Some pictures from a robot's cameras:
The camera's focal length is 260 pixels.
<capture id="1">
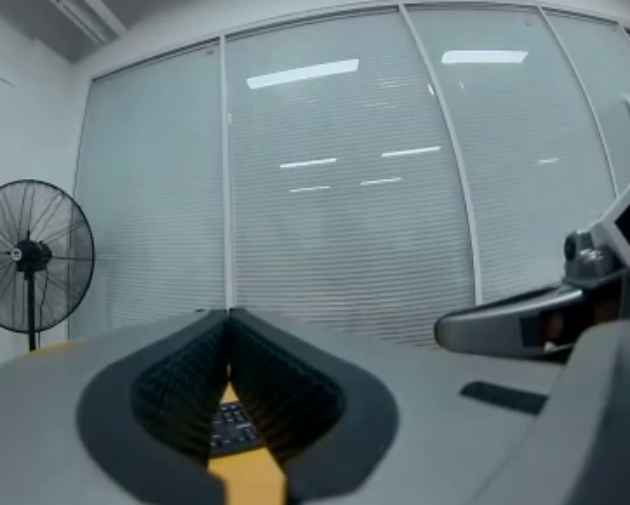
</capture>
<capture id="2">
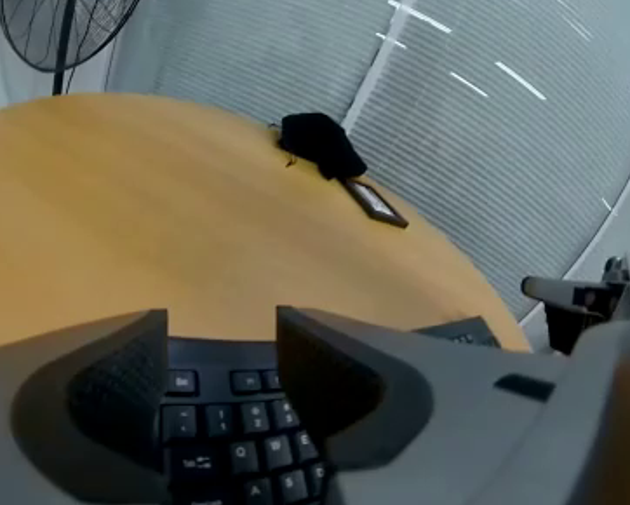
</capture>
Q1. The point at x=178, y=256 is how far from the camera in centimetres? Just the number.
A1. 20.2

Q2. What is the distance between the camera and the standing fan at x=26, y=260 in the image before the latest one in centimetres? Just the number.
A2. 76.2

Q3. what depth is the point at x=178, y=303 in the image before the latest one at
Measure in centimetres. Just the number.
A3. 115.2

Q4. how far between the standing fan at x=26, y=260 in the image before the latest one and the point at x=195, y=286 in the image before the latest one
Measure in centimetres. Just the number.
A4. 84.6

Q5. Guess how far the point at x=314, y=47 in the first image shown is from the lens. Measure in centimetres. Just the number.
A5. 113.8

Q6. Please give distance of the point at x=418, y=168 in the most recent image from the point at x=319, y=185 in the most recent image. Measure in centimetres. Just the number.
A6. 49.8

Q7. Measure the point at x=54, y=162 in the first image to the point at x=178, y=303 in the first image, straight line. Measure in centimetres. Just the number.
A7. 125.1

